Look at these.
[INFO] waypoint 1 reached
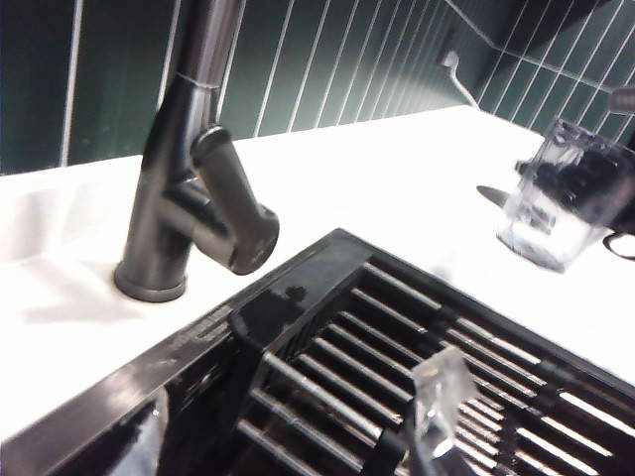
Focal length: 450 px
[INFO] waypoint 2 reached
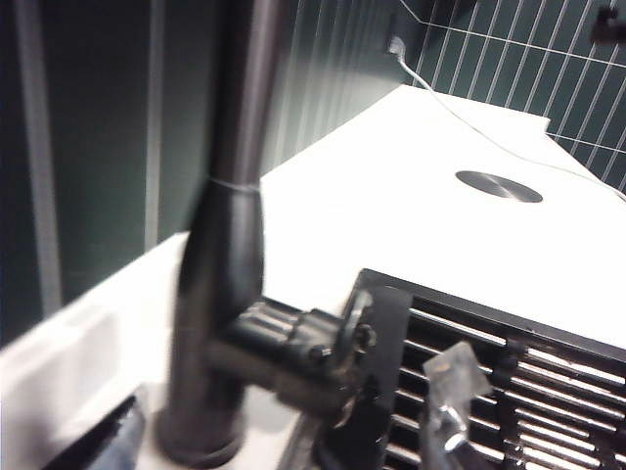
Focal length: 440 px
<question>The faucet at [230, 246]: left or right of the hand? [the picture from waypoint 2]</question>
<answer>I'm going with left.</answer>
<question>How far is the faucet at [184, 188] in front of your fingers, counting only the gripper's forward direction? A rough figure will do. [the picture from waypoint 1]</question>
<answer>18 centimetres.</answer>
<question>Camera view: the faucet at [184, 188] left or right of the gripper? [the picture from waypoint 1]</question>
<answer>Left, no doubt.</answer>
